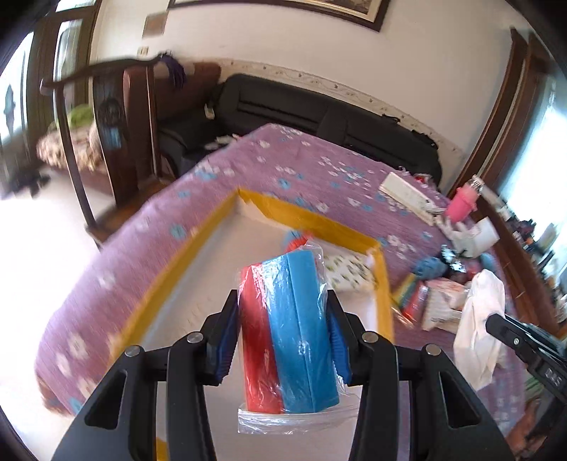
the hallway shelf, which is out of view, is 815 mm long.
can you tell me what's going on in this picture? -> a black gripper is holding a shiny packet above a table with a flowery cloth, with a dark sofa and a wooden chair in the background.
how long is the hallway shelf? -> the hallway shelf is 815 mm long.
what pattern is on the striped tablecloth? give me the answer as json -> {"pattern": "flowers", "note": "the tablecloth isn't striped, it has a floral print"}
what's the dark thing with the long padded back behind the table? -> it's a black sofa.
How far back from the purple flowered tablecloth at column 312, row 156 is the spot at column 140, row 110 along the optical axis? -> 26.1 centimetres
